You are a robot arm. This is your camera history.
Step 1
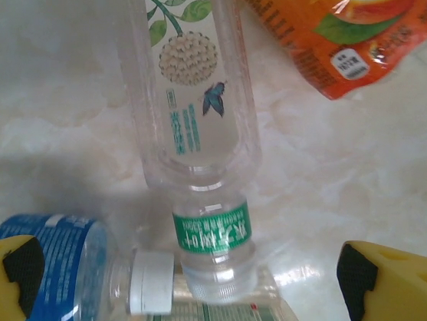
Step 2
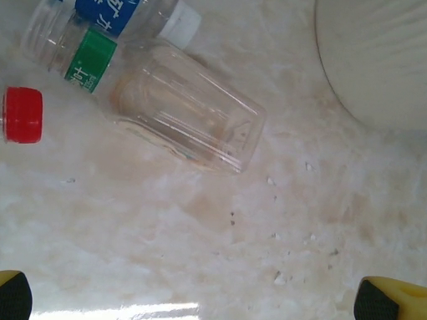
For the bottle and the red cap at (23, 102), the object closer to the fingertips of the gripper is the red cap.
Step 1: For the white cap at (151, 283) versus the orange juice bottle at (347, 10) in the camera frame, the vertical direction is down.
